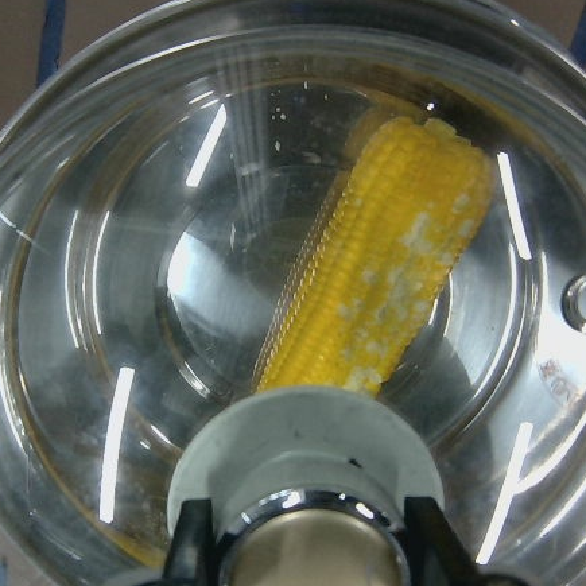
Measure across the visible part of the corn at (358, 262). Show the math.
Actual size: about 5.6 cm
Opposite edges: (309, 235), (434, 304)
Apparent size = sqrt((434 - 309)^2 + (304 - 235)^2) = 143 px
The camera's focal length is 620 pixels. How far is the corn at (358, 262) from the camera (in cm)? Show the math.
Distance = focal length * actual size / apparent size = 620 * 5.6 / 143 = 24.3 cm
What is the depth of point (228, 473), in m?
0.160
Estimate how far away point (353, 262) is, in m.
0.230
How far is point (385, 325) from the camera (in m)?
0.232
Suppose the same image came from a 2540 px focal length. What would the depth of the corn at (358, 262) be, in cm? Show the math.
Distance = focal length * actual size / apparent size = 2540 * 5.6 / 143 = 99.5 cm
